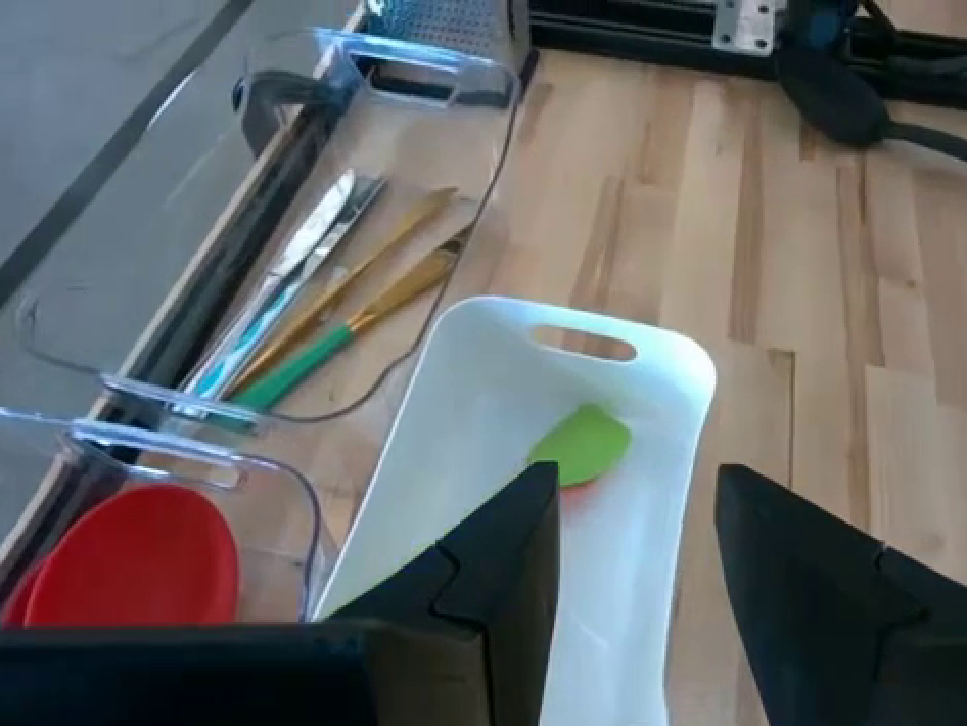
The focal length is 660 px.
For a robot that picked up the white rectangular dish seen at [475, 450], which way would it carry it to reach the red bowl seen at [135, 557], left or right in the frame?
Options: right | left
Answer: left
For the gripper to avoid the red bowl seen at [135, 557], is the correct image-space direction down or up?
Options: down | up
Answer: up
Would 43cm of travel straight ahead put the fingertips short of the white rectangular dish seen at [475, 450]?
Options: Yes | No
Answer: No
